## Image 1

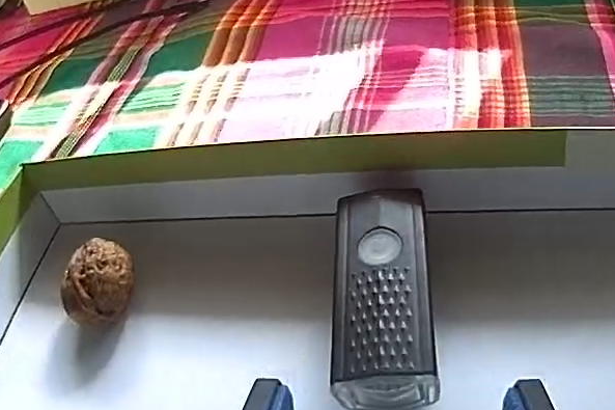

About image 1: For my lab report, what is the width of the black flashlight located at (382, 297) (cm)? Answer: 2.6
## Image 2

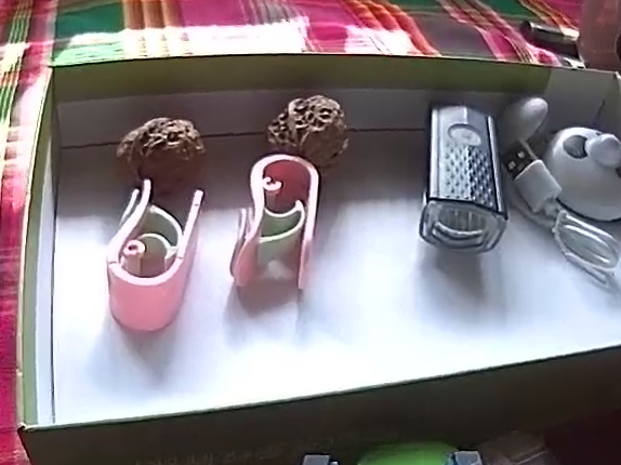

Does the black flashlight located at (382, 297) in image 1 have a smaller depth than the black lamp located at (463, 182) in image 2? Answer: yep
